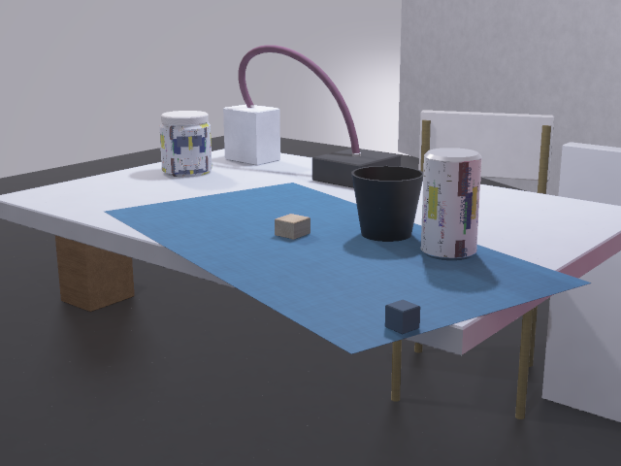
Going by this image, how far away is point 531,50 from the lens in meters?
5.112

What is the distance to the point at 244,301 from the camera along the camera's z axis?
136.73 inches

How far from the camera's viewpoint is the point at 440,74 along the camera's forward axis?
19.550 feet

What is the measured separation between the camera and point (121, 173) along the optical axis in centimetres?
145.3

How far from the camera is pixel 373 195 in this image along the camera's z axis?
1037 millimetres

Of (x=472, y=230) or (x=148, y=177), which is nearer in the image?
(x=472, y=230)

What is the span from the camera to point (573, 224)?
3.715 ft

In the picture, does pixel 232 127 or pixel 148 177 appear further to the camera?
pixel 232 127

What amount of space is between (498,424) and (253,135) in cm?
140.1

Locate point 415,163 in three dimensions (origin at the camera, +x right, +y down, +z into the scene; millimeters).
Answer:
(764, -503, 6140)

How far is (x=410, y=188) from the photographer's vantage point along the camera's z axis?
103.6cm

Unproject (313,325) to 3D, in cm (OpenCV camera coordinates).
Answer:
(0.3, 8.7, 79.8)

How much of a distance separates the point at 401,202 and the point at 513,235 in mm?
162

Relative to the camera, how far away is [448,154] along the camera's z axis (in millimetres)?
965

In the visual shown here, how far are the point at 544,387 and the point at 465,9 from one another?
11.764 ft

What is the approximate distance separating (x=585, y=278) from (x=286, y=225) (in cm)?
163.2

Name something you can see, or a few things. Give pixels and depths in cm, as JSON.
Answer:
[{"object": "jar", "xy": [185, 144], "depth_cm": 140.1}, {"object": "cup", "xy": [387, 201], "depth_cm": 103.5}]
